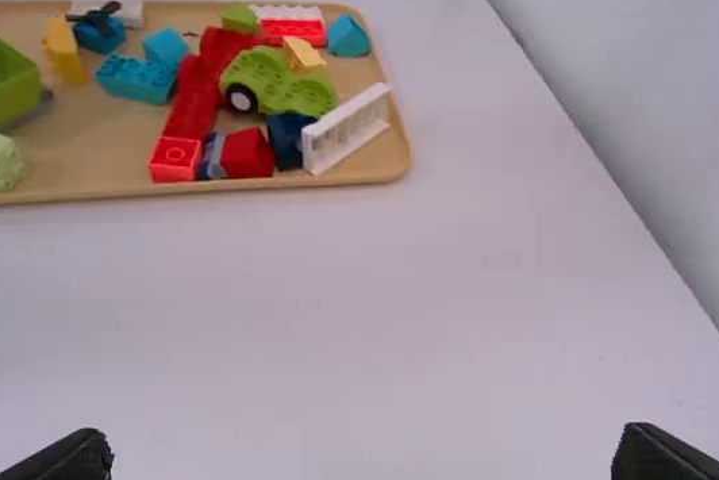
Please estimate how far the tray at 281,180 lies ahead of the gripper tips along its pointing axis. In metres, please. 0.325
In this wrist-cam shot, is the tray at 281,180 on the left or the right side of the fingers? left
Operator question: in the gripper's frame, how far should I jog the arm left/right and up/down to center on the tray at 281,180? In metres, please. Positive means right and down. (-0.065, 0.049)
